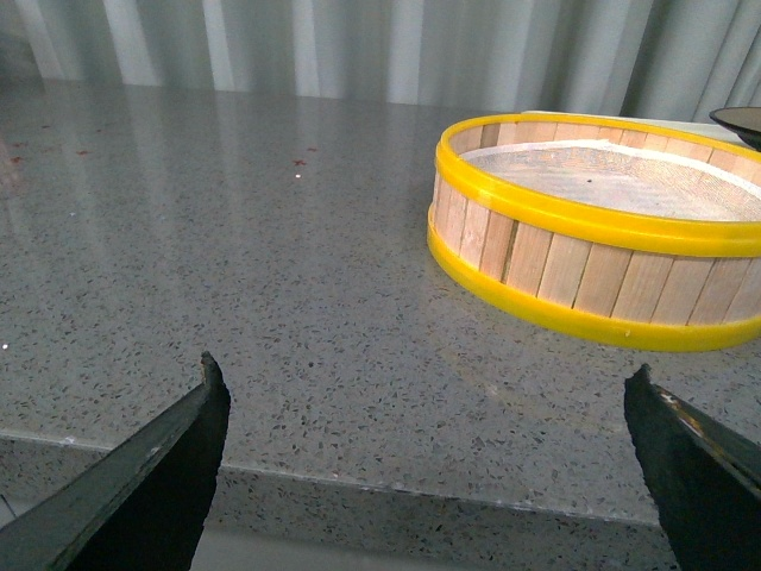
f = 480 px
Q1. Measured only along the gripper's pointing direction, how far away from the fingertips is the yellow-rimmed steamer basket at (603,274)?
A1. about 116 mm

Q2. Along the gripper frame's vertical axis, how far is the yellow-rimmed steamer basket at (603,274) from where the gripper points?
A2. 33 mm down

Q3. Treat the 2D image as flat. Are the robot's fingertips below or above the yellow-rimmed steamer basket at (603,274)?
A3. below

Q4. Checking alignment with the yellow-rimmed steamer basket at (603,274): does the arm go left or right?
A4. right

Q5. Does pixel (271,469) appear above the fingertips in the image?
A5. no

